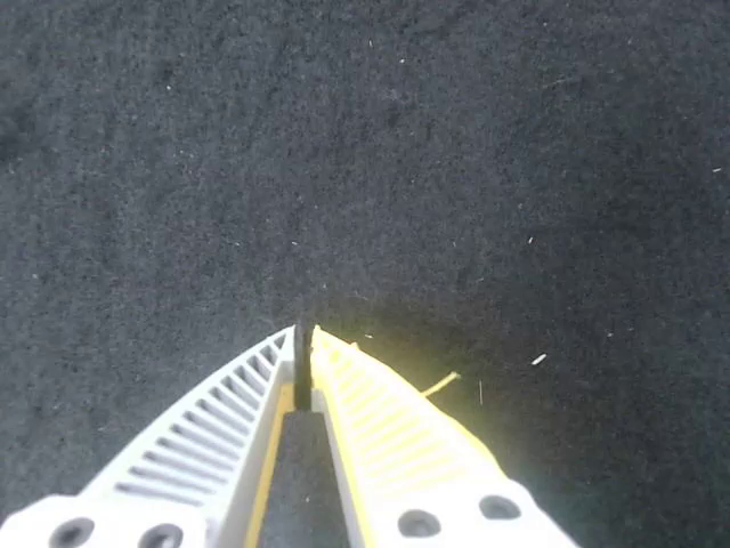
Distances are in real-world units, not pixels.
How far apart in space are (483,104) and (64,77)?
0.406ft

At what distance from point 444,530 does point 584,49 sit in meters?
0.141

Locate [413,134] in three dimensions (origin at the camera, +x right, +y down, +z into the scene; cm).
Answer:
(1.8, -3.8, 15.0)

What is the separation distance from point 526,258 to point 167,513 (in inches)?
4.26

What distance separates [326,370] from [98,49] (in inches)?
4.77

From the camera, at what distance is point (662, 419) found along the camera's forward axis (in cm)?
13.4

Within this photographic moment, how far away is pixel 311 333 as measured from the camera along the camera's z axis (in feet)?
0.453

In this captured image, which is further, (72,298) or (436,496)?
(72,298)

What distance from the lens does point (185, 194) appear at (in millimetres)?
148

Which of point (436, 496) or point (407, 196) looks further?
point (407, 196)

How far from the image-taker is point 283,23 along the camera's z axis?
6.18 inches

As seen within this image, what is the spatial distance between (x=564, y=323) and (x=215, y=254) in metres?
0.097

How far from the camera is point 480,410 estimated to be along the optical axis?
0.136 metres

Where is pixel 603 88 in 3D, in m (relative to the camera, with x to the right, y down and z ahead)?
(0.073, -0.051, 0.151)

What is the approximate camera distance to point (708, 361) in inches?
5.36

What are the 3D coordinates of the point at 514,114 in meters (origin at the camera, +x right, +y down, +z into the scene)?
(0.047, -0.043, 0.150)

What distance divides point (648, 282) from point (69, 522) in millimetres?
141

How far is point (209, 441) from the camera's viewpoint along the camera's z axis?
89 millimetres

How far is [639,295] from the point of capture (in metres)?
0.140

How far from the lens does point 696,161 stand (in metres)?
0.146
